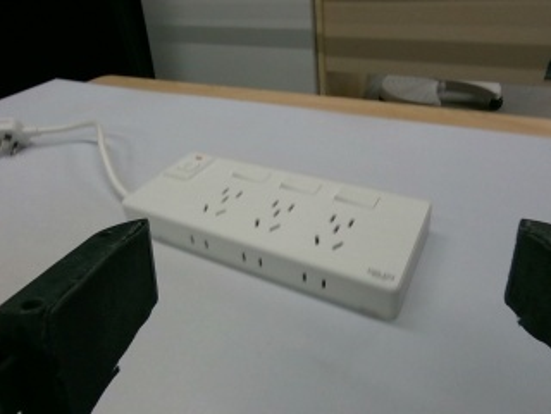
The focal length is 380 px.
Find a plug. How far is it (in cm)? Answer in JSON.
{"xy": [7, 133], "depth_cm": 41.6}
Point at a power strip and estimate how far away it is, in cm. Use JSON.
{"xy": [328, 237], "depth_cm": 23.2}
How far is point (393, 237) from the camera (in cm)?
22.7
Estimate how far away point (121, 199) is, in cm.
33.1
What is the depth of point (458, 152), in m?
0.35
